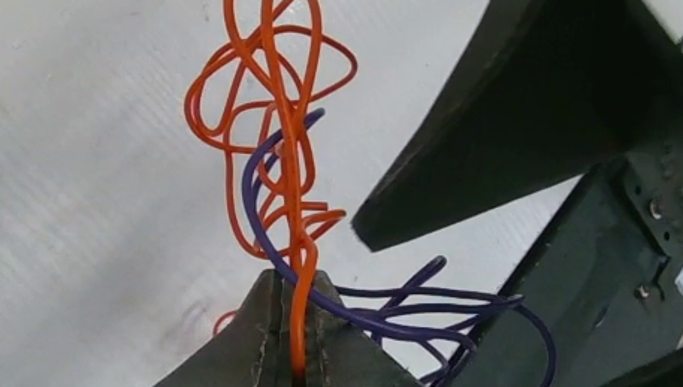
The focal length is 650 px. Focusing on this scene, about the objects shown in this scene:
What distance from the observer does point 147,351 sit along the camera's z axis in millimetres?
263

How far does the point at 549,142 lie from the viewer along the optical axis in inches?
6.73

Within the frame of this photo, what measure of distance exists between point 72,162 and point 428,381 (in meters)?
0.207

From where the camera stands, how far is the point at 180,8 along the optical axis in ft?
0.916

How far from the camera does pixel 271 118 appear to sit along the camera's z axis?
0.970 ft

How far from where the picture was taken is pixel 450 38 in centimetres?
35.7

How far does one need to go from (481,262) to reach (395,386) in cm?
28.9

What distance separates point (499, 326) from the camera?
0.364 meters

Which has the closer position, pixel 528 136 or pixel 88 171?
pixel 528 136

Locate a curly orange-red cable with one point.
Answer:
[271,64]

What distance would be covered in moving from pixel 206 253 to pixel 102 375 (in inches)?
2.59

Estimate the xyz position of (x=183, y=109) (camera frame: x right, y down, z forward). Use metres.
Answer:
(-0.069, -0.036, 0.276)

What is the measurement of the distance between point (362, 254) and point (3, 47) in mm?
182

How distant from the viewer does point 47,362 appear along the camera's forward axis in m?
0.242

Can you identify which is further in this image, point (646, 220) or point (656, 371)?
point (646, 220)

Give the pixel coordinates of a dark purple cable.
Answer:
[441, 311]

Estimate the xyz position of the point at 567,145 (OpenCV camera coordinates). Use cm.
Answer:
(5.9, -1.2, 17.3)

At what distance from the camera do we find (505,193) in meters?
0.184

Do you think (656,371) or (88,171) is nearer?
(656,371)
